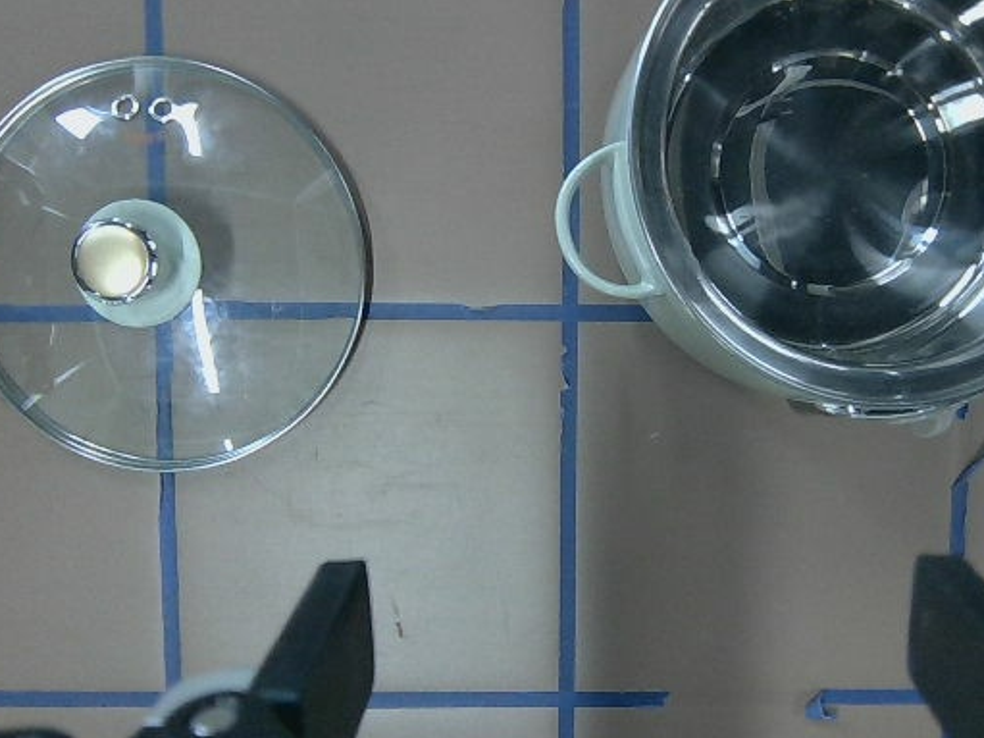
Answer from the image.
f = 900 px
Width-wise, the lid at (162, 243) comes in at 0.238 meters.
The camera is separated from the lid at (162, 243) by 0.477 meters.
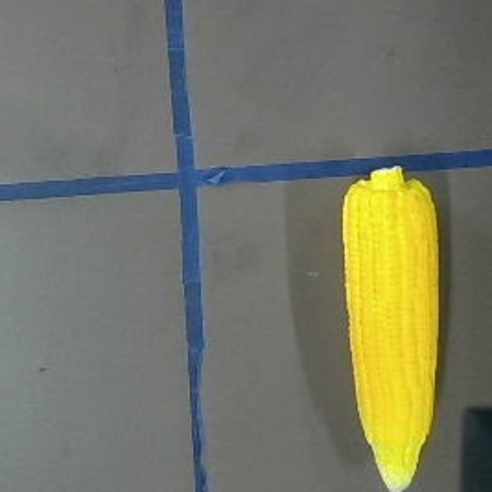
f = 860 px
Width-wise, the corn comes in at 0.046 meters.
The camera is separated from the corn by 0.461 meters.
